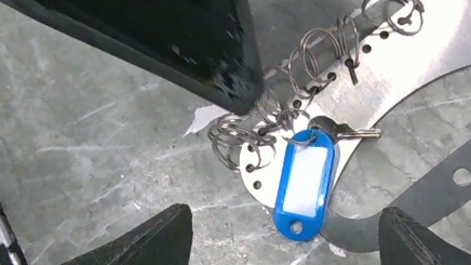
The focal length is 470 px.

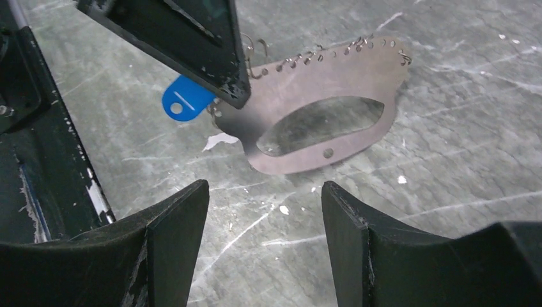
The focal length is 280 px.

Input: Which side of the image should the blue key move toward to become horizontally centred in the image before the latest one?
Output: left
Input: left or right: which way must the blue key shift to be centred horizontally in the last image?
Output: right
